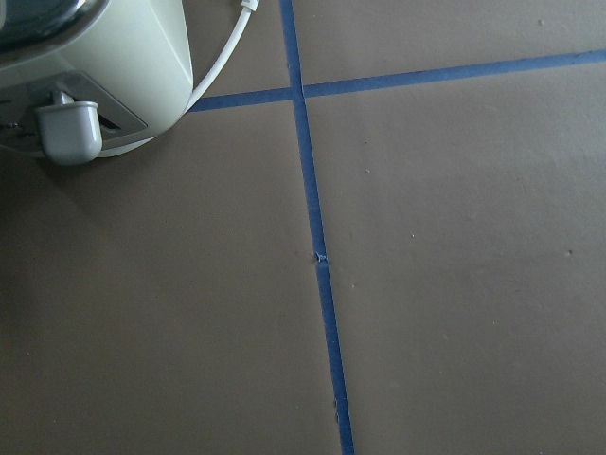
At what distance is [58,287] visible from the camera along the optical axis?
0.34 metres

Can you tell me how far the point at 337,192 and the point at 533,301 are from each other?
0.18 metres

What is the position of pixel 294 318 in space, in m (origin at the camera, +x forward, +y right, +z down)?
(0.352, -0.008, 0.070)

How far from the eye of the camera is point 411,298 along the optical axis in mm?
357

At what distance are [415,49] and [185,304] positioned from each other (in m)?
0.27

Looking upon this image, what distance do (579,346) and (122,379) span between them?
1.223ft

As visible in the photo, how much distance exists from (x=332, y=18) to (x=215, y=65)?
3.95 inches

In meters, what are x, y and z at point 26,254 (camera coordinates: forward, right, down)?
(0.340, -0.215, 0.019)

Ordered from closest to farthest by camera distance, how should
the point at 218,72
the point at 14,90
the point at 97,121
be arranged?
1. the point at 14,90
2. the point at 97,121
3. the point at 218,72

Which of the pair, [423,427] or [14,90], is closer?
[14,90]

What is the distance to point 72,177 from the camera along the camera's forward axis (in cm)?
34.1

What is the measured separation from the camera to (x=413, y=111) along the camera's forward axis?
1.162ft

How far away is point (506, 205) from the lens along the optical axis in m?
0.36

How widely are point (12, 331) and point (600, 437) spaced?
48.6 centimetres

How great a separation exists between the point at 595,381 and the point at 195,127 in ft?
1.28

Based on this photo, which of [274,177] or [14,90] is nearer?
[14,90]

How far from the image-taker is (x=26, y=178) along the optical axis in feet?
1.11

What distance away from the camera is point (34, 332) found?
34.1 cm

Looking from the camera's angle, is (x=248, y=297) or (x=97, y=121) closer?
(x=97, y=121)

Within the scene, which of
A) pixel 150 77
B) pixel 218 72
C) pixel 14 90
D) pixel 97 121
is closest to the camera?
pixel 14 90

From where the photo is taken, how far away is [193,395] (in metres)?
0.35

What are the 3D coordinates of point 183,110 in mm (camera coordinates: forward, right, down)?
(311, -85, -84)

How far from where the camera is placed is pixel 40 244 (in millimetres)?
341
